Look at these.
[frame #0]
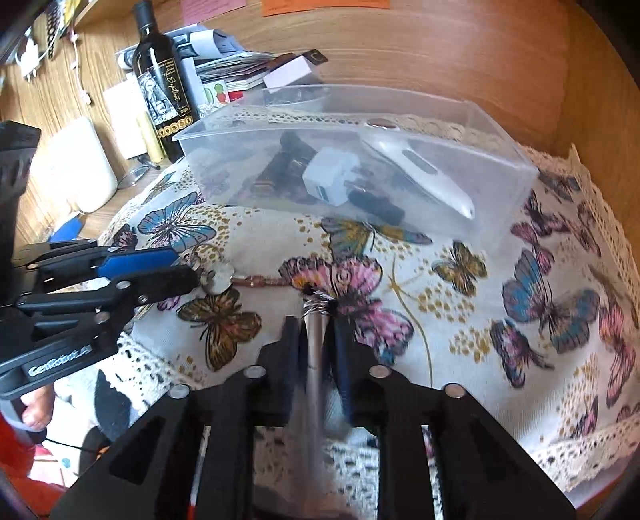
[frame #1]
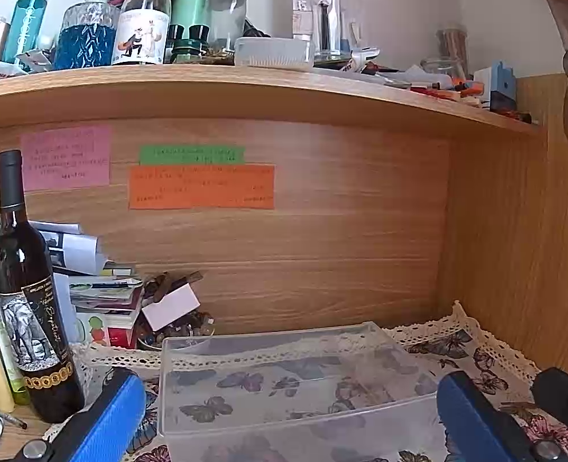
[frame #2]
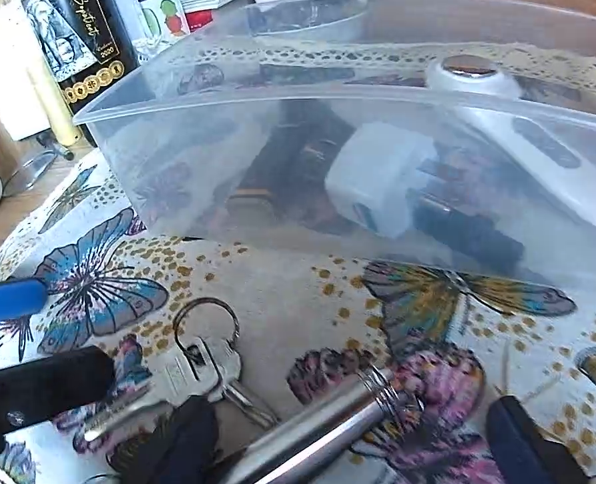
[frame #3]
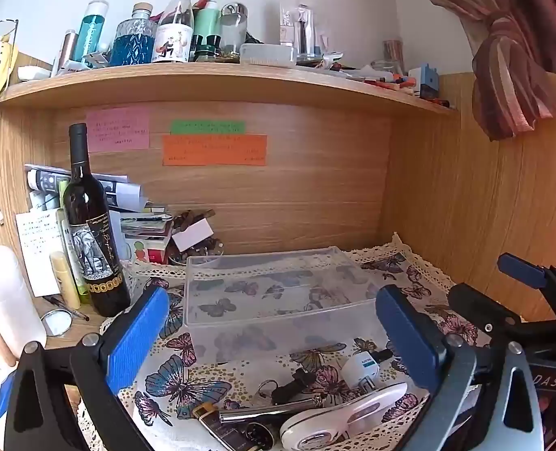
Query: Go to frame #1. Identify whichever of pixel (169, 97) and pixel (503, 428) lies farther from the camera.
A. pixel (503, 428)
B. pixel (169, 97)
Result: B. pixel (169, 97)
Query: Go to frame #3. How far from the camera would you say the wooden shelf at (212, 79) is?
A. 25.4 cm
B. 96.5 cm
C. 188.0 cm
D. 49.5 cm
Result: A. 25.4 cm
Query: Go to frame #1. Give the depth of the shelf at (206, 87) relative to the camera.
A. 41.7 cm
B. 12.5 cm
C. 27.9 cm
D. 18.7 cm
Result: C. 27.9 cm
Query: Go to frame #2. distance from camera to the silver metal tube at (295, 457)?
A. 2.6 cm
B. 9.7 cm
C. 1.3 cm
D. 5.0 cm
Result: B. 9.7 cm
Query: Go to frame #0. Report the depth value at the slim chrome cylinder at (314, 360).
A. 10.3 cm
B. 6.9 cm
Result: A. 10.3 cm
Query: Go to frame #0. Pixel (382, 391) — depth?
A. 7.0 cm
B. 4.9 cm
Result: A. 7.0 cm
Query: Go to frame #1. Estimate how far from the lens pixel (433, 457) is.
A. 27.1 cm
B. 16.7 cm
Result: A. 27.1 cm
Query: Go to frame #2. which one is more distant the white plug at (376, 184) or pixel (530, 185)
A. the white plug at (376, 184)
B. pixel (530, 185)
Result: A. the white plug at (376, 184)
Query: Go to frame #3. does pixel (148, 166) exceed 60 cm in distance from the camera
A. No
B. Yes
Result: A. No
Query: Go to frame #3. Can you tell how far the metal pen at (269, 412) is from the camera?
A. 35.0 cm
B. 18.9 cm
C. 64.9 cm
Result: B. 18.9 cm
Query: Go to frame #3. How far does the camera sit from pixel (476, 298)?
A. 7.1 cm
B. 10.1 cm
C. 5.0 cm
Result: B. 10.1 cm
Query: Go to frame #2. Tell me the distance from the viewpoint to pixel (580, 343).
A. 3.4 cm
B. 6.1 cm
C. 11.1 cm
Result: C. 11.1 cm
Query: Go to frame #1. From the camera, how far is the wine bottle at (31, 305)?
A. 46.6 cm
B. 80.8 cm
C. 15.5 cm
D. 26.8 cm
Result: D. 26.8 cm
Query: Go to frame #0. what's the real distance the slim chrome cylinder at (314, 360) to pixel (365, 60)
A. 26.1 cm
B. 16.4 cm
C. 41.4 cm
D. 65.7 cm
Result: C. 41.4 cm
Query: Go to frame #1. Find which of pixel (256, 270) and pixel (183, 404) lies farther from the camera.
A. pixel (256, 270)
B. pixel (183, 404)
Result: A. pixel (256, 270)
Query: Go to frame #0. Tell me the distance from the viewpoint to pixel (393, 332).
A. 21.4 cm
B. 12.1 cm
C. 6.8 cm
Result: B. 12.1 cm
